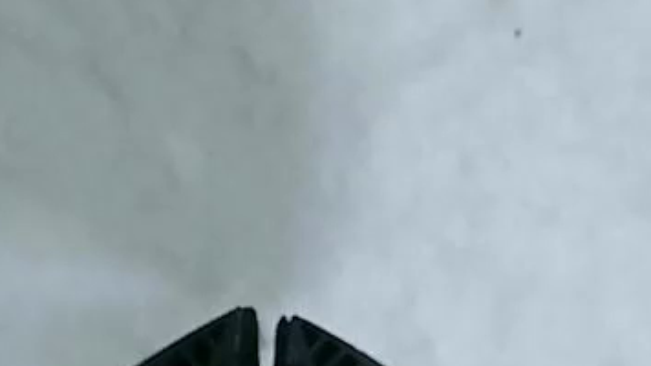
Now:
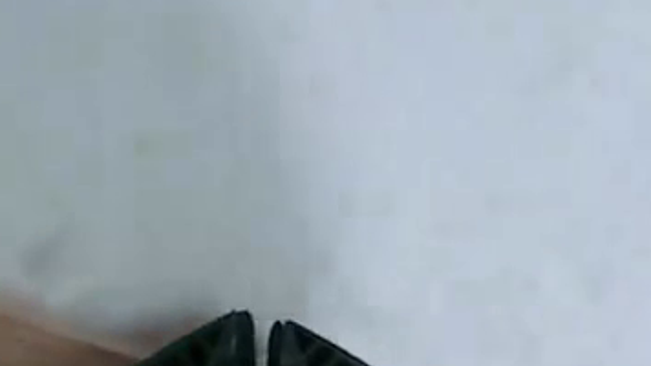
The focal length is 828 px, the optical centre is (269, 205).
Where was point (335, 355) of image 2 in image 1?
on the gripper
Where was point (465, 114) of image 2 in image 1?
out of view
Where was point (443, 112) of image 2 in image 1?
out of view
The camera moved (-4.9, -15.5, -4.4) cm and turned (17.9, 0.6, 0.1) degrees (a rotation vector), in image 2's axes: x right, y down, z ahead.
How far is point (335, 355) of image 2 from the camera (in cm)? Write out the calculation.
In image 1: it moves with the camera, so can't triangulate
Depth ≈ 11.6 cm
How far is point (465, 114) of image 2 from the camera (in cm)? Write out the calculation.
In image 1: out of view, so can't triangulate
Depth ≈ 14.8 cm
